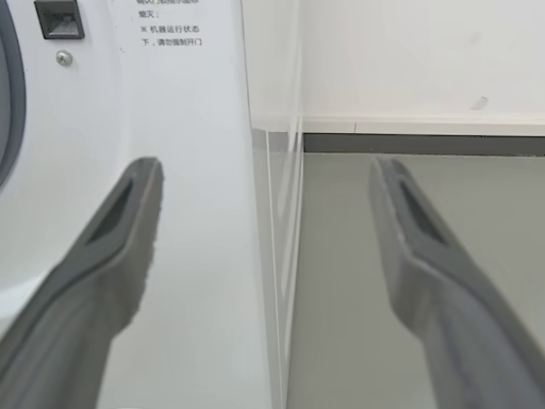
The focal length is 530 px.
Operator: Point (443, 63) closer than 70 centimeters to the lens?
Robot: no
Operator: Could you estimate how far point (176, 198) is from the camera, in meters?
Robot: Roughly 0.306 meters from the viewpoint.
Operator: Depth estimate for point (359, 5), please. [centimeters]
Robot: Depth: 82.0 centimeters.
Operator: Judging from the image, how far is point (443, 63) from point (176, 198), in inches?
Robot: They're about 27.1 inches apart.
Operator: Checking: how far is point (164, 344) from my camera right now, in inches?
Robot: 15.9 inches or so.
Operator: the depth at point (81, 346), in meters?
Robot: Close to 0.073 meters.
